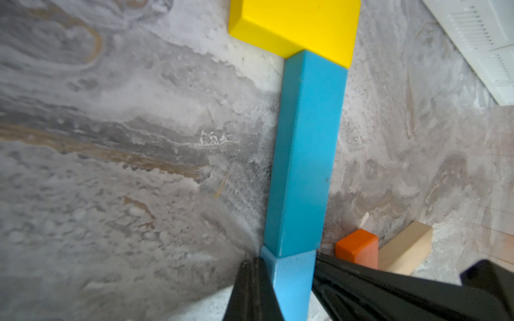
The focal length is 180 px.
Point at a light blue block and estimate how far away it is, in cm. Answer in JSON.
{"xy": [314, 78], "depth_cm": 7.9}
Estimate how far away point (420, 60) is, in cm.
14.3
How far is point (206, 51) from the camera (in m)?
0.072
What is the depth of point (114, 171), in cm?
6.4
